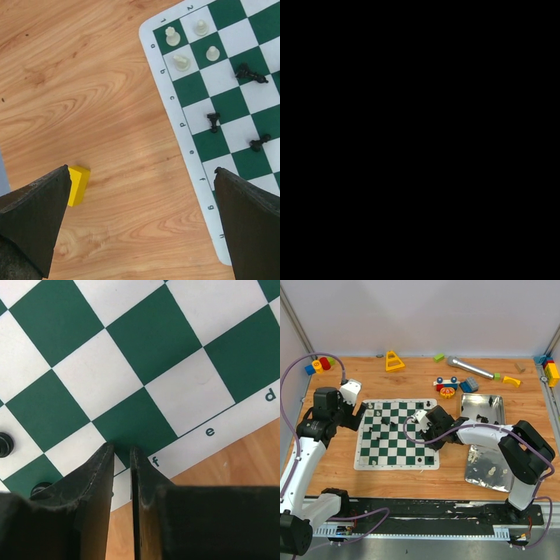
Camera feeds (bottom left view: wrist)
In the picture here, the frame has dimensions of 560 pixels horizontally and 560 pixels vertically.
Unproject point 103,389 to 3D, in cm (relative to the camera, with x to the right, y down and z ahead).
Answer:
(-2.1, -1.7, 14.0)

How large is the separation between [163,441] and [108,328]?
7.0 centimetres

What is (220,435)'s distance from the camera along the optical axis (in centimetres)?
14.7

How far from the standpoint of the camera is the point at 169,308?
0.127 metres

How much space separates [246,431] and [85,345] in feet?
0.336

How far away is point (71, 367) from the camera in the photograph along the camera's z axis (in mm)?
136

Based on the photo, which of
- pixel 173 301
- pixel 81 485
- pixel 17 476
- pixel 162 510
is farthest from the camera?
pixel 17 476

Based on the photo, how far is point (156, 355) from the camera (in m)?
0.134

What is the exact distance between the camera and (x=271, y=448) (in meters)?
0.149

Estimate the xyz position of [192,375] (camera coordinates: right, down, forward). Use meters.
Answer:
(0.028, -0.024, 0.137)

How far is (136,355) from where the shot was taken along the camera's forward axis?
5.28 inches

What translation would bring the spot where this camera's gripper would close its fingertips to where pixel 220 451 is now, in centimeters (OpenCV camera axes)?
(5.9, 0.1, 0.1)

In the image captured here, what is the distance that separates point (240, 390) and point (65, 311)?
102 mm

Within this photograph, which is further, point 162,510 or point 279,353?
point 279,353

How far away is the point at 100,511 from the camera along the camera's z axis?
0.096m

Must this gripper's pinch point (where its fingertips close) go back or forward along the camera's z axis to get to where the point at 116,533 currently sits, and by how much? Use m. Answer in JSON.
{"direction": "forward", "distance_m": 0.021}

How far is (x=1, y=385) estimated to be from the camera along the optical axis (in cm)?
14.0

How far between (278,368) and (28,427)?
14.4 cm

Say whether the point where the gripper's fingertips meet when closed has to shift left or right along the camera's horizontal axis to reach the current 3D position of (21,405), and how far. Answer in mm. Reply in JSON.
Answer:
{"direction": "left", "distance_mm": 58}

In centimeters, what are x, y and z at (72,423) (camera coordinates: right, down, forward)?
(-4.0, 0.2, 14.6)

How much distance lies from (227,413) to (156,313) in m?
0.067

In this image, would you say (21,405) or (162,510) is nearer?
(162,510)

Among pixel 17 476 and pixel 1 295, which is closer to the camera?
pixel 1 295

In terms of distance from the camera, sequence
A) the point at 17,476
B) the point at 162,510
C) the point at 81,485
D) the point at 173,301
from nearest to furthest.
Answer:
1. the point at 162,510
2. the point at 81,485
3. the point at 173,301
4. the point at 17,476

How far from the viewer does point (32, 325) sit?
0.130 m

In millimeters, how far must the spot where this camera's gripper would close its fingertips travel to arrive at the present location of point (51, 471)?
48
